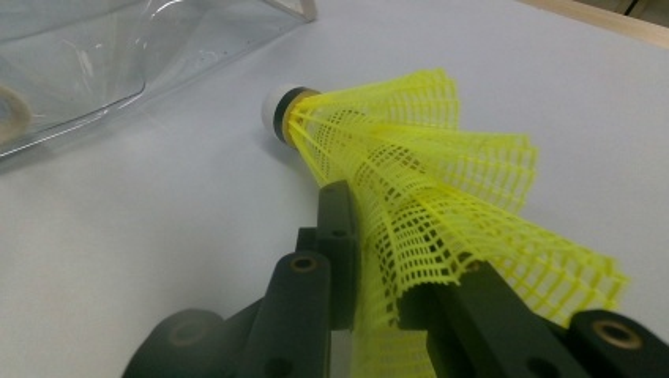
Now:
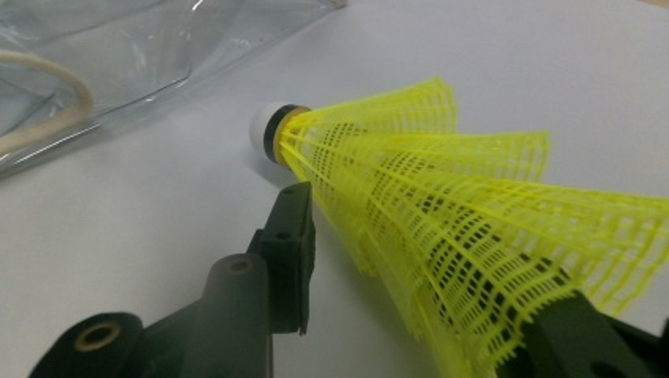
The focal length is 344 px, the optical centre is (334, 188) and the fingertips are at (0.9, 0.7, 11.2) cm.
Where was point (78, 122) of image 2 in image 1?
[12, 138]
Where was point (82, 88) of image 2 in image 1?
[16, 102]
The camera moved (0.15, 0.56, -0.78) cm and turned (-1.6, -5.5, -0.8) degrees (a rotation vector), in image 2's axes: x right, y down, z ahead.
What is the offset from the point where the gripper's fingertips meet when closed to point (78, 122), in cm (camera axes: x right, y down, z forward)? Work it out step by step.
In image 1: (12, 138)
Lens distortion: small
Without the rotation = (12, 138) rotated by (1.6, 5.5, 0.8) degrees = (69, 129)
Disparity in x = 69 - 78 = -9 px, too small to triangulate
Estimated depth ~ 16.3 cm
Right of the camera ~ -12.3 cm
Down from the camera ~ -3.2 cm
From the fingertips = (right, down, depth) - fingertips = (-12.3, -3.2, 16.3) - (0.9, 0.7, 11.2) = (-13.2, -3.9, 5.1) cm
Between the fingers? no
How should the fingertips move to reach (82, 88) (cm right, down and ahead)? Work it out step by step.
In image 1: (16, 102)
Lens distortion: small
Without the rotation = (16, 102) rotated by (1.6, 5.5, 0.8) degrees = (72, 95)
Disparity in x = 72 - 82 = -10 px
Pixels from centre = 72 - 334 = -262 px
Depth = (focal length * move right - pixels from centre * move ahead) / disparity = (344 * 0.15 - (-262) * (-0.78)) / (-10) = (51.6 - 204.36) / (-10) = -152.76 / (-10) = 15.3 cm
Right of the camera = (x - centre x) * depth / focal length = (82 - 334) * 15.3 / 344 = -11.2 cm
Down from the camera = (y - centre y) * depth / focal length = (88 - 188) * 15.3 / 344 = -4.4 cm
From the fingertips = (right, down, depth) - fingertips = (-11.2, -4.4, 15.3) - (0.9, 0.7, 11.2) = (-12.1, -5.1, 4.1) cm
Between the fingers? no
